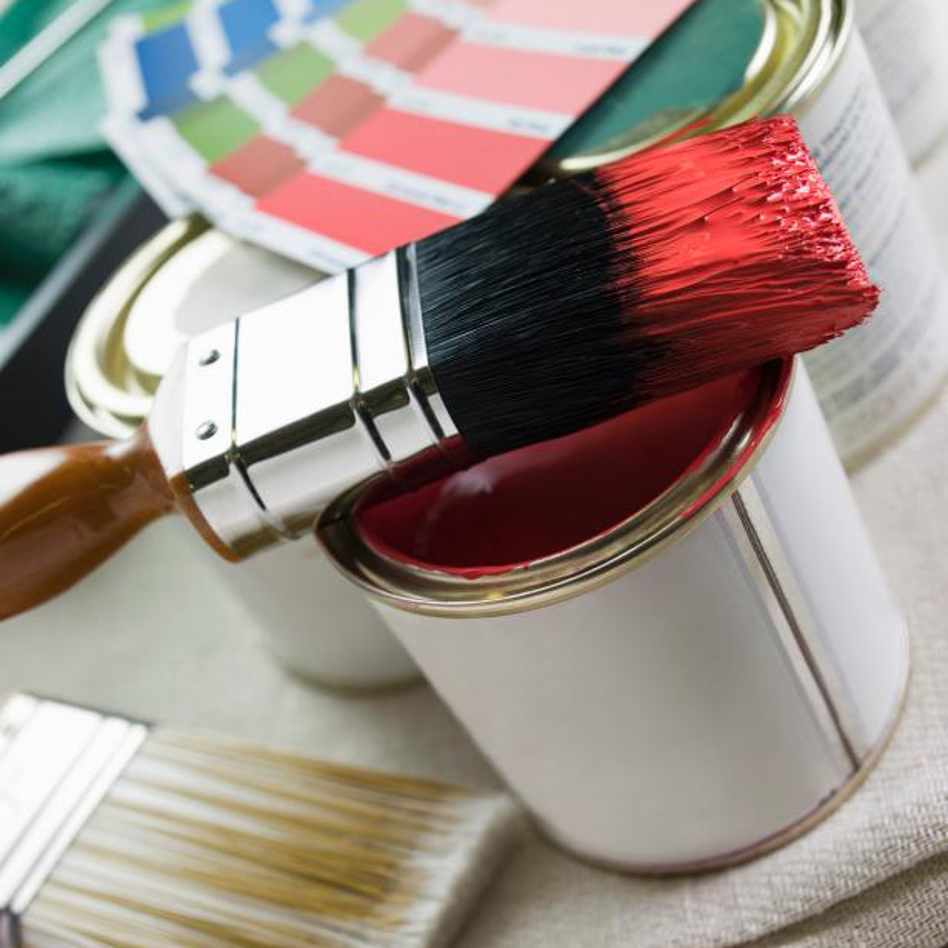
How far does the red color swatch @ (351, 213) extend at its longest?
Probably 4.5 cm.
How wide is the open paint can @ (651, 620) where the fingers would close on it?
Approximately 9.3 cm.
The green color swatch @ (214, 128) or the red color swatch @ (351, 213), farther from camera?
The green color swatch is farther.
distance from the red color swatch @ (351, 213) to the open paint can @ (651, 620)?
Approximately 14.9 cm.
